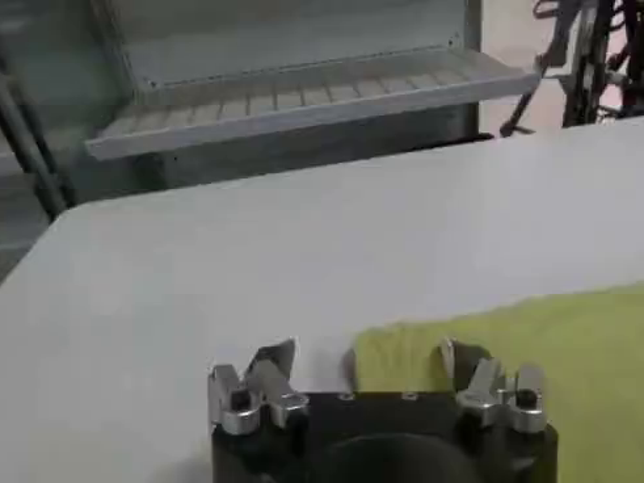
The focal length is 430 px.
(1) Which one is farther, camera-wise: pixel (293, 68) or pixel (341, 104)?
Solution: pixel (293, 68)
(2) What is the distance between the camera and pixel (4, 55)?
Solution: around 26.3 inches
(3) For pixel (478, 227) and pixel (539, 295), which is farther from the camera?
Solution: pixel (478, 227)
(4) what depth is pixel (215, 108) at
Solution: around 36.7 inches
(5) In this picture, how far from the camera is pixel (509, 113)?
Solution: around 50.5 inches
